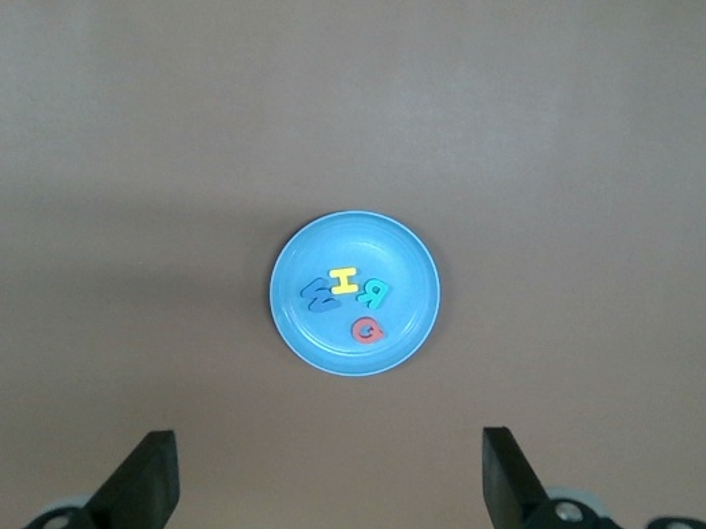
> In this picture, how far from the camera is point (273, 372)? Use centimetres. Use a full sentence.
Point (273, 372) appears at a camera distance of 64.6 cm.
> What's the z-distance of the blue plate at (302, 326) from the camera? Use centimetres. Use a full sentence.
The z-distance from the camera to the blue plate at (302, 326) is 62.6 cm.
> What distance is point (330, 89) from the camera at? Use centimetres. Use a full sentence.
From where the picture was taken, point (330, 89) is about 58.2 cm away.
> Can you estimate how far the blue plate at (302, 326) is from point (283, 433)? Use centimetres. Use a full sentence.
Point (283, 433) and the blue plate at (302, 326) sit about 14.4 cm from each other.
> Is point (283, 433) more in the foreground than point (179, 34)? True or false?
False
> Let me know the depth of point (422, 117). Use centimetres. Use a full sentence.
The camera sees point (422, 117) at a depth of 58.8 cm.
